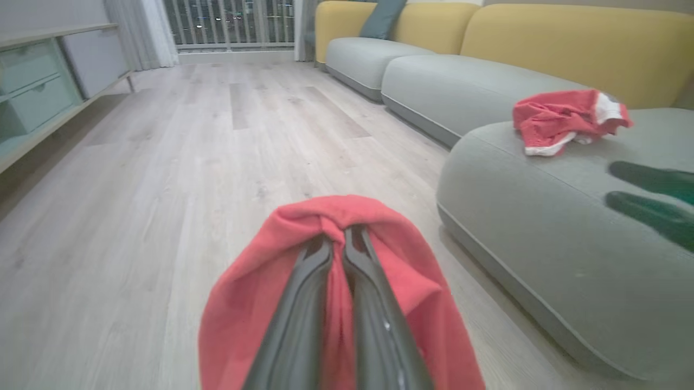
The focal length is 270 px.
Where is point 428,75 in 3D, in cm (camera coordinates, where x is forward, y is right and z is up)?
(142.6, 45.5, 60.5)

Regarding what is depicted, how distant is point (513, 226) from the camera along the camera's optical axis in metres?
0.56

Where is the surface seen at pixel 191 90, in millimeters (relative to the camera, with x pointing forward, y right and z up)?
(2354, -1375, 862)

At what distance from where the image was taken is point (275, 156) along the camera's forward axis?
4.258 feet

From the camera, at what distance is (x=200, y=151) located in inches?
52.04

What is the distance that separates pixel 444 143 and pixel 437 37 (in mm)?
1208

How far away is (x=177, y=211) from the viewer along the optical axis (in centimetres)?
92.9

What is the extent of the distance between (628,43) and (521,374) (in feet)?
4.83

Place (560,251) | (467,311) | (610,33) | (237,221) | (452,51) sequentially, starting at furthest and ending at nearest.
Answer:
(452,51) → (610,33) → (237,221) → (467,311) → (560,251)

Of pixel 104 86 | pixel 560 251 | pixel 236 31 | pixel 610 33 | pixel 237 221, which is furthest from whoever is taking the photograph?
pixel 236 31

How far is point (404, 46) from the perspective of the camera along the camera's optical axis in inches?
81.98

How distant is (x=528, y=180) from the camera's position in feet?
1.71

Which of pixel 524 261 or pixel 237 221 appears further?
pixel 237 221

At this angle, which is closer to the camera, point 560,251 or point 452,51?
point 560,251

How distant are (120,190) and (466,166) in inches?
49.38

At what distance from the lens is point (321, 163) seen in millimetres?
1248

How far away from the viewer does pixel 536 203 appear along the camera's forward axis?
19.86 inches

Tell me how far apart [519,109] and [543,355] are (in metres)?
0.53

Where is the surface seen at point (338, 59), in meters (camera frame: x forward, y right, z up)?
(2.568, -0.054, 1.235)

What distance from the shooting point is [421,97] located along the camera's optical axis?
4.868 feet

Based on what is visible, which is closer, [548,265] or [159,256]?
[548,265]

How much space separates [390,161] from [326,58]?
7.045 feet

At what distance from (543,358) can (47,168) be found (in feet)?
6.41
